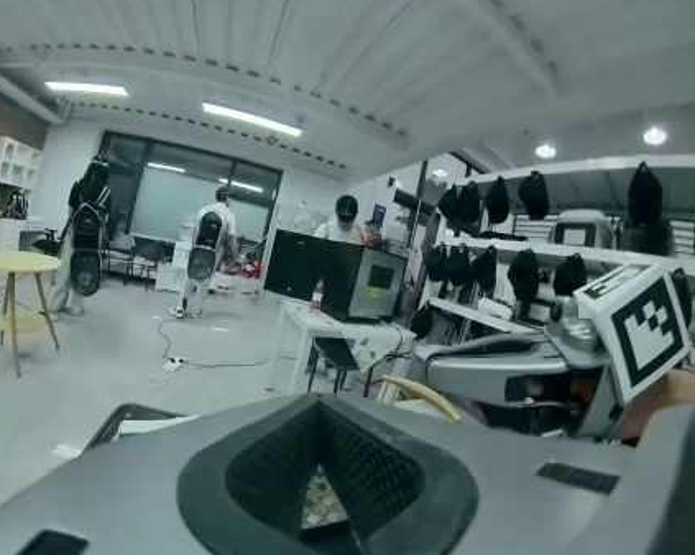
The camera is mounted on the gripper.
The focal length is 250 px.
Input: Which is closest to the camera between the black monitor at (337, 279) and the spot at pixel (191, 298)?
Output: The black monitor at (337, 279).
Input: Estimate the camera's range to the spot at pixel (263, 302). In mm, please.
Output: 4077 millimetres.
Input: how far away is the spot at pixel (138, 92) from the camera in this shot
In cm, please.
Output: 229.4 centimetres.
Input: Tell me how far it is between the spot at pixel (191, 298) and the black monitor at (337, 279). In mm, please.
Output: 2134 millimetres.
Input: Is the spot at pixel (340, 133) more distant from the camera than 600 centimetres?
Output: No.
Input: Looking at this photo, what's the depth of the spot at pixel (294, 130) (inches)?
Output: 104.1 inches.
